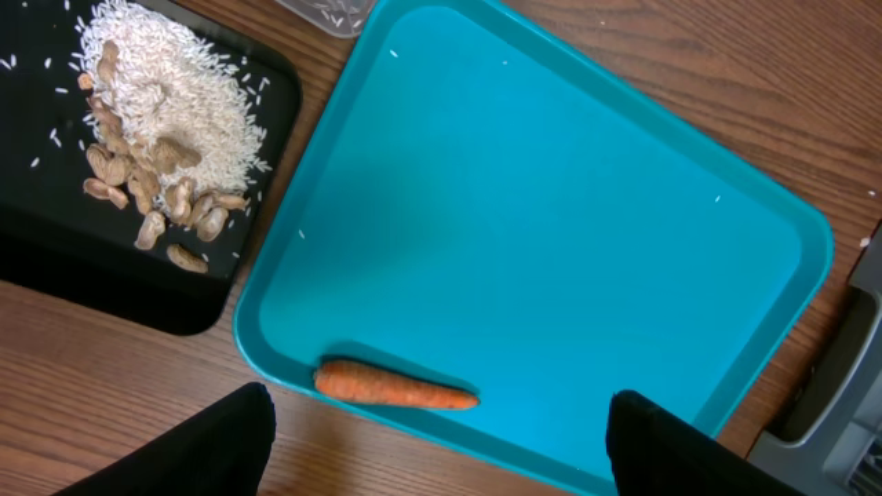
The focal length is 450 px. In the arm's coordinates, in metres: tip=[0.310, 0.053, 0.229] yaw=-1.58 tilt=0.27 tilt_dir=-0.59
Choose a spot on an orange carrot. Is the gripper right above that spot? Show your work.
Orange carrot: at (350, 380)
Where the gripper would land: (392, 219)
Error right in the picture ≈ -0.033 m
Error up in the picture ≈ -0.114 m
Picture right, in the arm's axes = (cos(yaw), sin(yaw)) = (cos(-1.58), sin(-1.58)) = (-0.009, -1.000)
Picture up, in the arm's axes = (-sin(yaw), cos(yaw)) = (1.000, -0.009)
Move = error right · picture right + error up · picture up = -0.033 · (-0.009, -1.000) + (-0.114) · (1.000, -0.009) = (-0.114, 0.034) m
Goal = tip + move = (0.310, 0.053) + (-0.114, 0.034) = (0.196, 0.087) m
Length of the move = √((-0.114)² + 0.034²) = 0.119 m
Lined up (within 0.02 m)? 0.119 ≥ 0.02, so no
